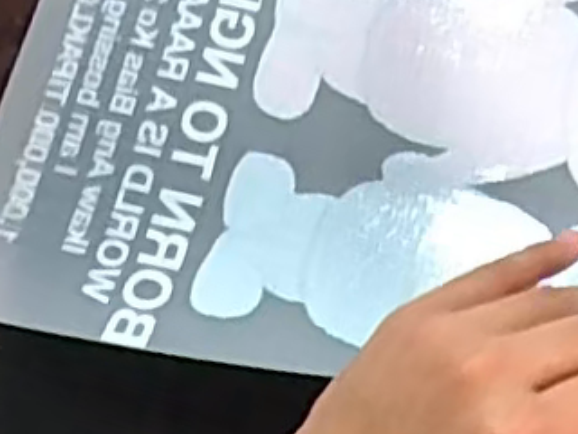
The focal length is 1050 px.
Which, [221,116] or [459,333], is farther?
[221,116]

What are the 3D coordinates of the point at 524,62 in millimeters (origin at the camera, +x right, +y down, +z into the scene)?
(99, -65, 433)

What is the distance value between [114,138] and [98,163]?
0.041ft

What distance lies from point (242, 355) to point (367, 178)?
0.089 m

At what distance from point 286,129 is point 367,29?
0.181 ft

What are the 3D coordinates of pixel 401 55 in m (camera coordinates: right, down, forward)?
(0.048, -0.068, 0.440)

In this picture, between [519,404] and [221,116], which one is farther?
[221,116]

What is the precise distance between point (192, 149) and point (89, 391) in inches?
4.63

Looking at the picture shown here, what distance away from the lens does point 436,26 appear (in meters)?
0.441

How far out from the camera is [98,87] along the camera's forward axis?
0.451 meters

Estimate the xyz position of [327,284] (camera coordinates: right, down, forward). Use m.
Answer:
(0.016, 0.026, 0.410)

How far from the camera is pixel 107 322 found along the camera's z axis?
410 millimetres

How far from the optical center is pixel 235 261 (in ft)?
1.377

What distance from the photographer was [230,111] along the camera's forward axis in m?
0.441

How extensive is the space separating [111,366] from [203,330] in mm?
83

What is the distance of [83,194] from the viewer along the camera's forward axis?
440 mm

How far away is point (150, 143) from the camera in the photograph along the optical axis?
44.2 centimetres

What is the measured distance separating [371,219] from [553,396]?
144mm

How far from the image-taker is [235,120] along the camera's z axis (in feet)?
1.444

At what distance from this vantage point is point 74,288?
42.2 centimetres
